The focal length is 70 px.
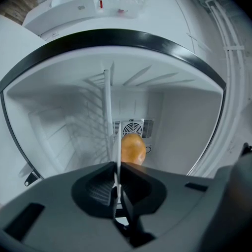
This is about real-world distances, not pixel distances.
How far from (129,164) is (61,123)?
24.8 cm

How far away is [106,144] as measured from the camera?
0.330m

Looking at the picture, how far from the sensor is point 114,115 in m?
0.284

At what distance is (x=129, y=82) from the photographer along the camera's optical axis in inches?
6.36

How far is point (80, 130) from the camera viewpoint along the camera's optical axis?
0.278 metres

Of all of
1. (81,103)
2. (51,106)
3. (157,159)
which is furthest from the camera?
(157,159)

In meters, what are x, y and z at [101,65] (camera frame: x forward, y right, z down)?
(0.065, -0.025, -0.067)

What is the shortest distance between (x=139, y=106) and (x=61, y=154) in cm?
33.1

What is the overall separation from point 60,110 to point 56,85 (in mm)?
126

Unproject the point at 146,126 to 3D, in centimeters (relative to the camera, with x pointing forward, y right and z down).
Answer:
(32.8, 9.1, 0.3)

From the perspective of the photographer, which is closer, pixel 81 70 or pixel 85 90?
pixel 81 70

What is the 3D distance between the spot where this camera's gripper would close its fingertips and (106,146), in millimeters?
244

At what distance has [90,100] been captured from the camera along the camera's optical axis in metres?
0.243

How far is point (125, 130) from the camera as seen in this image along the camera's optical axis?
0.310 metres

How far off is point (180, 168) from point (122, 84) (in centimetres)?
33.7

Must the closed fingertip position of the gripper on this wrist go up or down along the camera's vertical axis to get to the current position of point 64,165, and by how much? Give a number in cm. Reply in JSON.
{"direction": "down", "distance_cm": 8.4}

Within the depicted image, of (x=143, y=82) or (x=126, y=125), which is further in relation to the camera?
(x=126, y=125)

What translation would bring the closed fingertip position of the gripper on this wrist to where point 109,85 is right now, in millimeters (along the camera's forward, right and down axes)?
(-23, -19, -105)

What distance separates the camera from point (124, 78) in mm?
124

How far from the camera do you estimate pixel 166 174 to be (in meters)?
0.066

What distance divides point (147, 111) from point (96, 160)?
350 millimetres

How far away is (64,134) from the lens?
209mm

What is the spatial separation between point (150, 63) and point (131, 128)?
0.855ft

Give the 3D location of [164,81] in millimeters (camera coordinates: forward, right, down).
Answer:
(129, 78, -89)

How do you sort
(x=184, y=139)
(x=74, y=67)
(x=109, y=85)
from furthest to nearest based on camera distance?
(x=184, y=139)
(x=109, y=85)
(x=74, y=67)

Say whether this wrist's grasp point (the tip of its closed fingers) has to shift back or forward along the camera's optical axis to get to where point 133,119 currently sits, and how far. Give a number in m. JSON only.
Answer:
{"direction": "forward", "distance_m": 0.195}
